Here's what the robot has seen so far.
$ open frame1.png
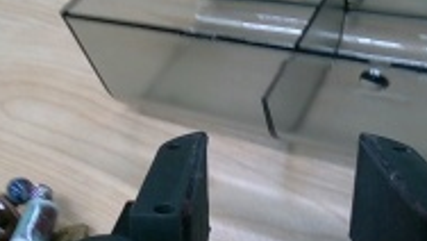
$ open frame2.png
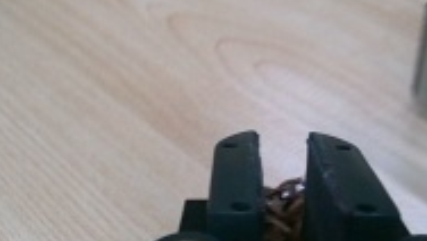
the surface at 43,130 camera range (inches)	7.4
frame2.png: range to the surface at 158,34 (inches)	8.4
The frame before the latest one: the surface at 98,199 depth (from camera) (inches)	6.2
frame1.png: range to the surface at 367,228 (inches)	3.5
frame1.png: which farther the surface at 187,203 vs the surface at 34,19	surface at 34,19
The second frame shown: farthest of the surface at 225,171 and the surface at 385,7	surface at 385,7
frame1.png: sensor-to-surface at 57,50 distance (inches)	8.7
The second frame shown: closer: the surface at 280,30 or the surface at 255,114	surface at 255,114
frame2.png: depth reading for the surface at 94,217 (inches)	6.2
